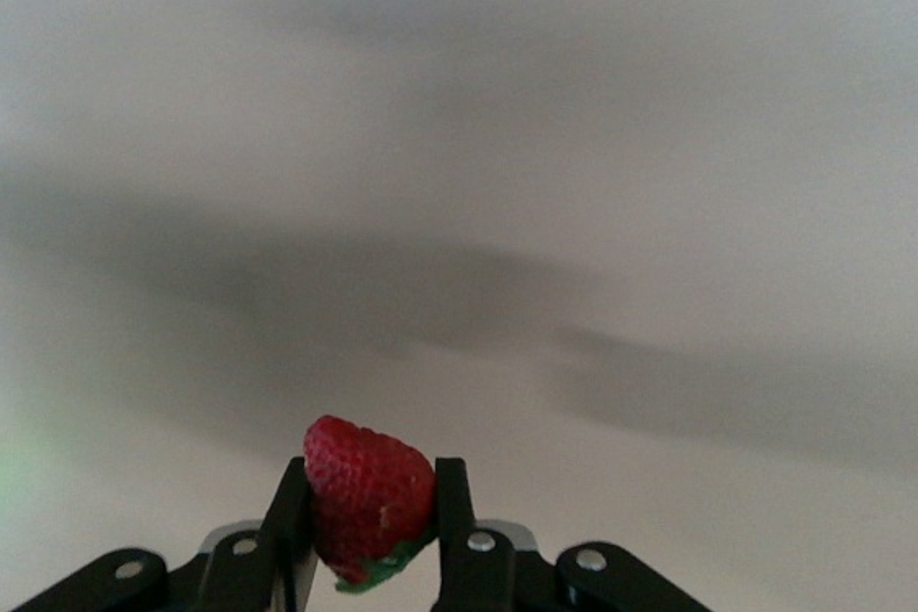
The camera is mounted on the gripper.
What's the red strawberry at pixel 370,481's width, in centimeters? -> 2.7
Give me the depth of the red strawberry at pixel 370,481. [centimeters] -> 13.8
